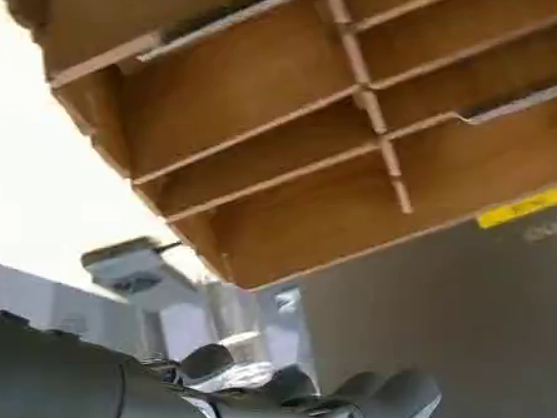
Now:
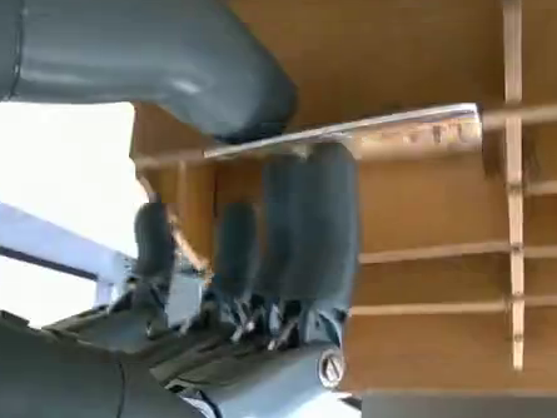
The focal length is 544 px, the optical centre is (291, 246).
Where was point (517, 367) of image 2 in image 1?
[408, 208]
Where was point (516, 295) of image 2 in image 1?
[380, 133]
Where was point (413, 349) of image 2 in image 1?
[325, 229]
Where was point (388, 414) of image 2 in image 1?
[331, 330]
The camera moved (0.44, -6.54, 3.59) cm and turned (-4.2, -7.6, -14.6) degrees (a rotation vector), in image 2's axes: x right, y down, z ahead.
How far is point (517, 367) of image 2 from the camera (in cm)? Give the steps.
In image 1: (408, 208)
Lens distortion: small
Without the rotation = (408, 208) rotated by (4.2, 7.6, 14.6) degrees = (498, 207)
Disparity in y = 207 − 367 = -160 px
Pixels from centre = 207 − 246 = -39 px
Depth = (focal length × move down − pixels from centre × move ahead) / disparity = (544 × (-6.54) − (-39) × 3.59) / (-160) = (-3557.76 − (-140.01)) / (-160) = -3417.75 / (-160) = 21.4 cm
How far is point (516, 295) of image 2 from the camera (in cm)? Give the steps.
In image 1: (380, 133)
Lens distortion: small
Without the rotation = (380, 133) rotated by (4.2, 7.6, 14.6) degrees = (490, 123)
Disparity in y = 123 − 295 = -172 px
Pixels from centre = 123 − 246 = -123 px
Depth = (focal length × move down − pixels from centre × move ahead) / disparity = (544 × (-6.54) − (-123) × 3.59) / (-172) = (-3557.76 − (-441.57)) / (-172) = -3116.19 / (-172) = 18.1 cm
